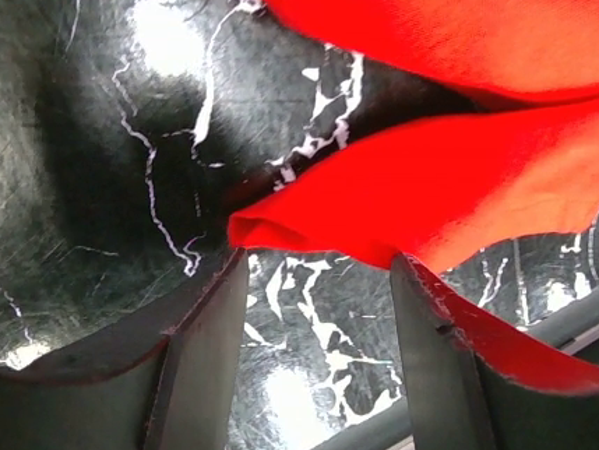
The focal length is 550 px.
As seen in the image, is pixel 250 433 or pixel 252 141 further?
pixel 250 433

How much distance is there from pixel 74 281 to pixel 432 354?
0.310 feet

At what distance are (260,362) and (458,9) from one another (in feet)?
0.388

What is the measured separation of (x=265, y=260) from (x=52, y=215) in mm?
59

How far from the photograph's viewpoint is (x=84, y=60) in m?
0.129

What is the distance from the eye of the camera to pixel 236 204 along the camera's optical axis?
0.156m

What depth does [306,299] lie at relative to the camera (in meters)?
0.175

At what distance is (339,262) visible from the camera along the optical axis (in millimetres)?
175

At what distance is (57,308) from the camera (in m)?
0.146

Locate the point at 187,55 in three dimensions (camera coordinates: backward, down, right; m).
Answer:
(-0.138, -0.043, -0.028)

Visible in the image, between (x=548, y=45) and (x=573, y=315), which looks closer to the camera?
(x=548, y=45)

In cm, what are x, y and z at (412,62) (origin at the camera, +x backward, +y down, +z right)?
(-13.3, -4.1, 2.8)

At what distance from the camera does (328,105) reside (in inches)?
6.17

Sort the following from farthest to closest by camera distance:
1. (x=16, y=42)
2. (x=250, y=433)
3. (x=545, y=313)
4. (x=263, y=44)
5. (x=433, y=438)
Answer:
(x=545, y=313) > (x=250, y=433) > (x=263, y=44) > (x=16, y=42) > (x=433, y=438)

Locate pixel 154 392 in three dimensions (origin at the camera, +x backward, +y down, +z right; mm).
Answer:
(-77, 23, -20)

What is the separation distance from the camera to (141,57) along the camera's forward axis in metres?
0.134

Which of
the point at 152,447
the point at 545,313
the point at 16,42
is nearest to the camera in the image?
the point at 152,447

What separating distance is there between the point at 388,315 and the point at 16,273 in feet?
0.379

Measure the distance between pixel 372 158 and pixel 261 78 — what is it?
3.8 centimetres

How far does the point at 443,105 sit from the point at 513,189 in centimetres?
3.8

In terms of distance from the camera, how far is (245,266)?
0.495 ft

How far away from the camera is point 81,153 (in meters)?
0.136

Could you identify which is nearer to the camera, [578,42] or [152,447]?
[152,447]
